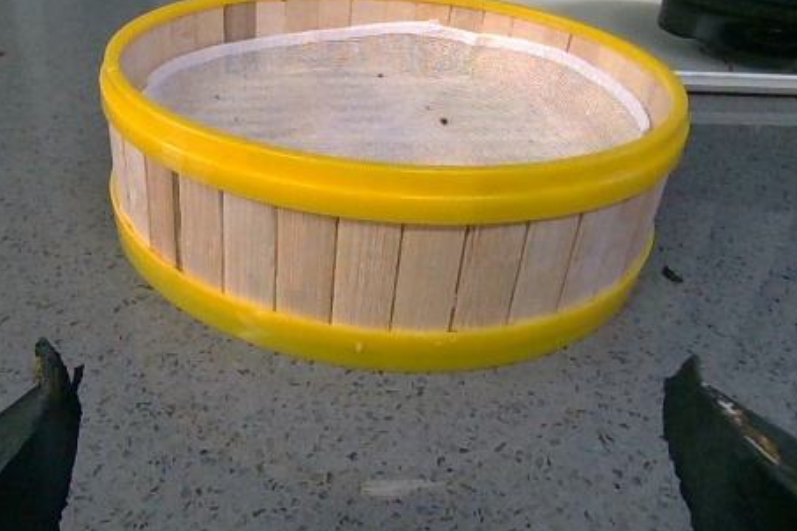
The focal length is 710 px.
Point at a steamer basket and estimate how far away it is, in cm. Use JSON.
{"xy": [359, 262], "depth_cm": 19.4}
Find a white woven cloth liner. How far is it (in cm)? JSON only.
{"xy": [410, 92], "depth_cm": 34.1}
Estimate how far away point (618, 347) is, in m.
0.23
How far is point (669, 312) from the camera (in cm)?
24.5
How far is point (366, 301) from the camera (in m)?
0.20
